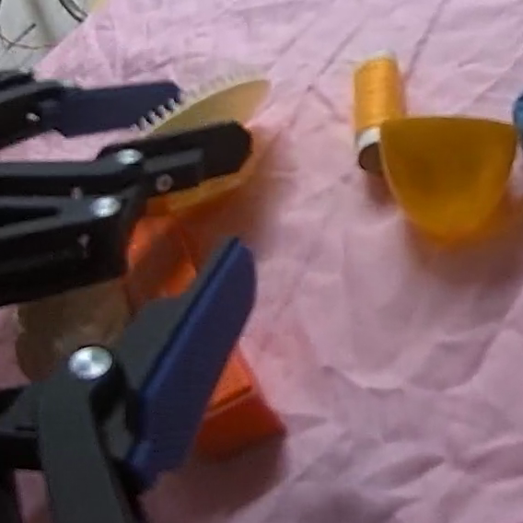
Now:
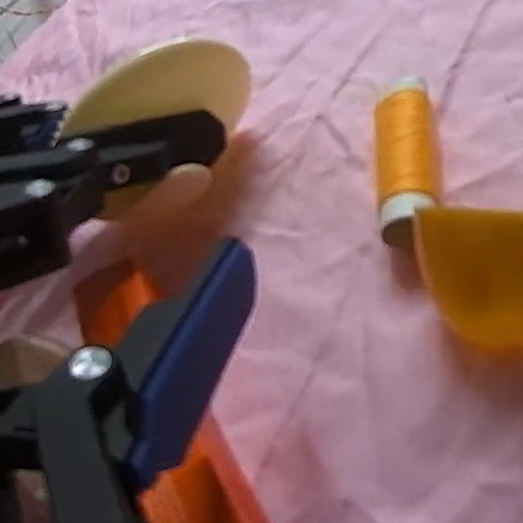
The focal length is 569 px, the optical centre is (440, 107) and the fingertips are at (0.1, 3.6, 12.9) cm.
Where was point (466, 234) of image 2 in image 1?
[413, 135]
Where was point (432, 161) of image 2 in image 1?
[399, 108]
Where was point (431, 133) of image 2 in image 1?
[399, 90]
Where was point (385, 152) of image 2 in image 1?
[361, 102]
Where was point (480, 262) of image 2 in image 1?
[425, 153]
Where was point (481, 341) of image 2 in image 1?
[437, 231]
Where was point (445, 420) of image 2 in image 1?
[408, 296]
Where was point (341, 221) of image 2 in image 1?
[327, 162]
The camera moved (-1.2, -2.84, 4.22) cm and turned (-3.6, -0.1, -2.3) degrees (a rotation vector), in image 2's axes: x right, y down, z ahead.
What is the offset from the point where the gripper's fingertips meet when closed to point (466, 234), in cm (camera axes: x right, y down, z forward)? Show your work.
Match in image 1: (413, 135)
Lens distortion: small
Without the rotation = (413, 135) rotated by (3.6, 0.1, 2.3) degrees = (414, 98)
Disparity in y = 98 - 234 = -136 px
Pixels from centre = 98 - 107 = -9 px
Depth = (focal length * move down - pixels from centre * move ahead) / disparity = (569 * (-2.84) - (-9) * 4.22) / (-136) = (-1615.96 - (-37.98)) / (-136) = -1577.98 / (-136) = 11.6 cm
Right of the camera = (x - centre x) * depth / focal length = (466 - 440) * 11.6 / 569 = 0.5 cm
Down from the camera = (y - centre y) * depth / focal length = (234 - 107) * 11.6 / 569 = 2.6 cm
Offset = (right, down, depth) - fingertips = (0.5, 2.6, 11.6) - (0.1, 3.6, 12.9) = (0.4, -1.0, -1.3) cm
Between the fingers? maybe
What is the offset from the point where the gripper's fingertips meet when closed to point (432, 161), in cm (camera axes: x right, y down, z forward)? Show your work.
Match in image 1: (399, 108)
Lens distortion: small
Without the rotation = (399, 108) rotated by (3.6, 0.1, 2.3) degrees = (401, 71)
Disparity in y = 71 - 161 = -90 px
Pixels from centre = 71 - 107 = -36 px
Depth = (focal length * move down - pixels from centre * move ahead) / disparity = (569 * (-2.84) - (-36) * 4.22) / (-90) = (-1615.96 - (-151.92)) / (-90) = -1464.04 / (-90) = 16.3 cm
Right of the camera = (x - centre x) * depth / focal length = (432 - 440) * 16.3 / 569 = -0.2 cm
Down from the camera = (y - centre y) * depth / focal length = (161 - 107) * 16.3 / 569 = 1.5 cm
Offset = (right, down, depth) - fingertips = (-0.2, 1.5, 16.3) - (0.1, 3.6, 12.9) = (-0.3, -2.1, 3.4) cm
Between the fingers? no
